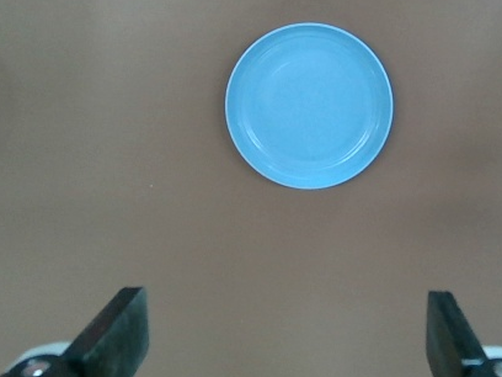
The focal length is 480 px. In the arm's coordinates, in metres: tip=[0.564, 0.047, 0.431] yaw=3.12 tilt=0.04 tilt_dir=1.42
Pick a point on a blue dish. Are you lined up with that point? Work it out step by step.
Blue dish: pixel (309, 105)
Where the gripper would land: (312, 123)
Error right in the image ≈ -0.003 m
Error up in the image ≈ 0.022 m
Image right, in the arm's axes = (cos(yaw), sin(yaw)) = (cos(3.12), sin(3.12)) = (-1.000, 0.022)
Image up, in the arm's axes = (-sin(yaw), cos(yaw)) = (-0.022, -1.000)
Move = error right × image right + error up × image up = -0.003 × (-1.000, 0.022) + 0.022 × (-0.022, -1.000) = (0.003, -0.022) m
Target = tip + move = (0.564, 0.047) + (0.003, -0.022) = (0.567, 0.025) m
Distance to move = √(0.003² + (-0.022)²) = 0.022 m
Lined up (within 0.02 m)? 0.022 ≥ 0.02, so no
